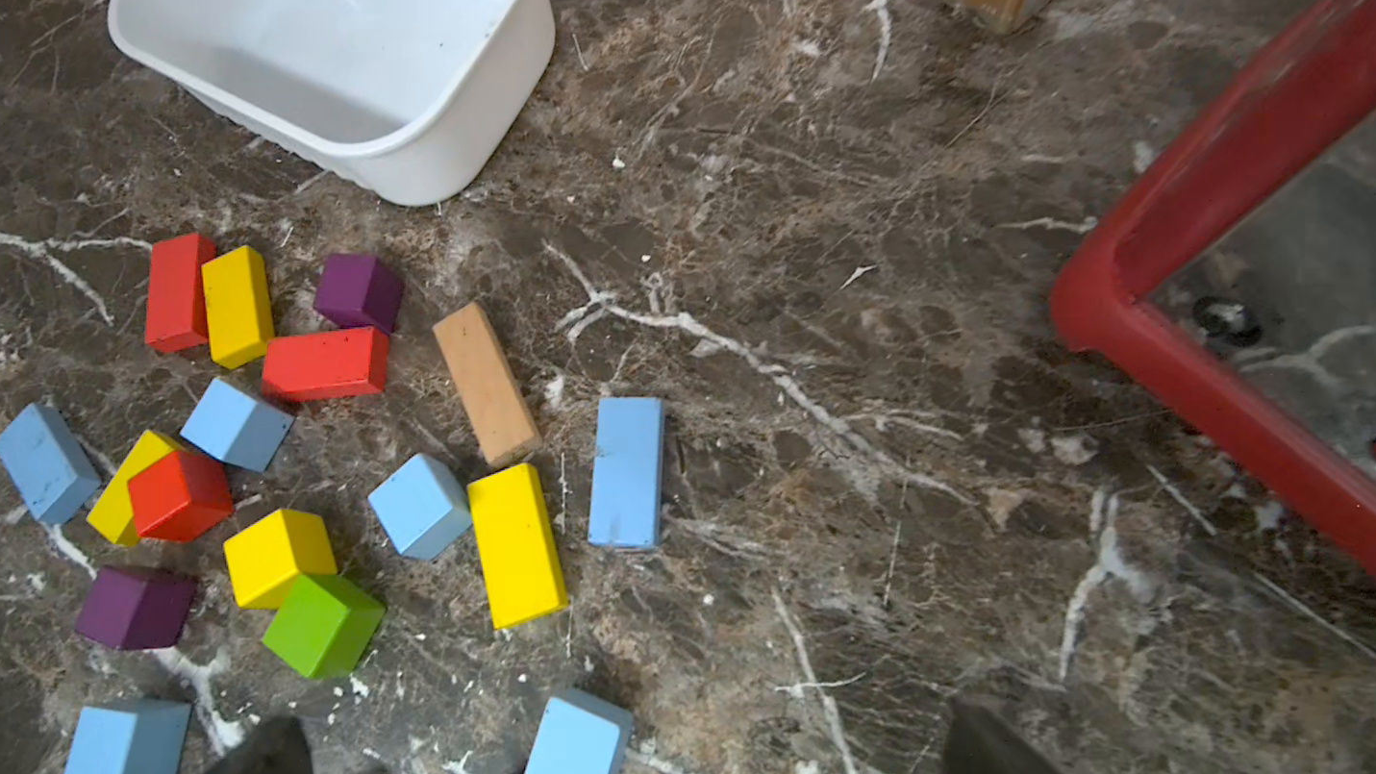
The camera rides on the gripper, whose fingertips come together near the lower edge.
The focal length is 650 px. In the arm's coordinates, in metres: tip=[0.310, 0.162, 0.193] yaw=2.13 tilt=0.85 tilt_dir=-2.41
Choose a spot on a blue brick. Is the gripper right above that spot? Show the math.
Blue brick: pixel (41, 452)
Spot straight below the gripper: (713, 682)
Error right in the picture: about -0.351 m
Error up in the picture: about 0.101 m
Picture right, in the arm's axes = (cos(yaw), sin(yaw)) = (cos(2.13), sin(2.13)) = (-0.531, 0.848)
Picture up, in the arm's axes = (-sin(yaw), cos(yaw)) = (-0.848, -0.531)
Move = error right * picture right + error up * picture up = -0.351 * (-0.531, 0.848) + 0.101 * (-0.848, -0.531) = (0.101, -0.351) m
New position = tip + move = (0.310, 0.162) + (0.101, -0.351) = (0.411, -0.189) m
Distance to move = sqrt(0.101^2 + (-0.351)^2) = 0.365 m
Lined up (within 0.02 m)? 0.365 >= 0.02, so no
